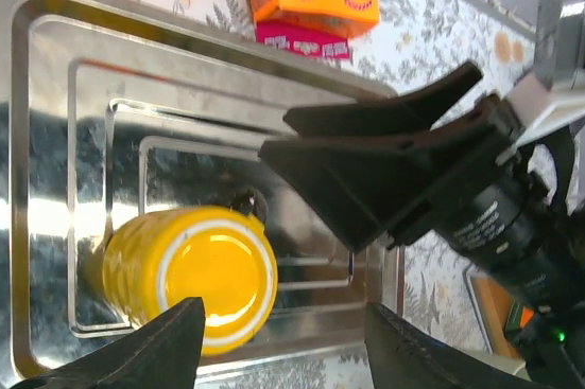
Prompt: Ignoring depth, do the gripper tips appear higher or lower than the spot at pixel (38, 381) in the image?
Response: higher

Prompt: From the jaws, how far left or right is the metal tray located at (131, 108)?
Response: left 10.5 centimetres

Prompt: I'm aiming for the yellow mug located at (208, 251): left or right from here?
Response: left

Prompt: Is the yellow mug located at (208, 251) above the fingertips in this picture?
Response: yes

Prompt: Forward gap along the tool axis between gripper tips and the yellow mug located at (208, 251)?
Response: about 6.4 centimetres

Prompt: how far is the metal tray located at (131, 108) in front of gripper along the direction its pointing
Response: about 17.4 centimetres

